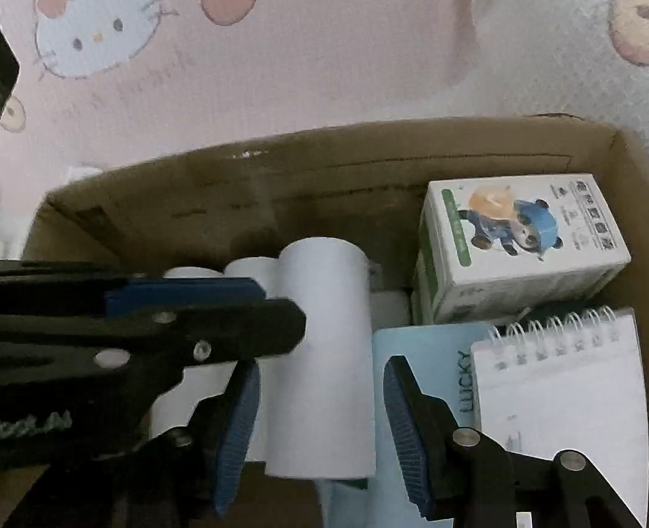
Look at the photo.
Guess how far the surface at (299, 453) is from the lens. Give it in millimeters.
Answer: ~130mm
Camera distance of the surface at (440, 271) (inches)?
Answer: ~5in
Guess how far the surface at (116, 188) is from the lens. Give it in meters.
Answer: ~0.16m
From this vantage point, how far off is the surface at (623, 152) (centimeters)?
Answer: ~12cm
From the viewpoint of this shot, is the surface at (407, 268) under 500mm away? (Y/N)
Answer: Y
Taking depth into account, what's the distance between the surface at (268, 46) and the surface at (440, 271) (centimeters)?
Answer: ~36cm
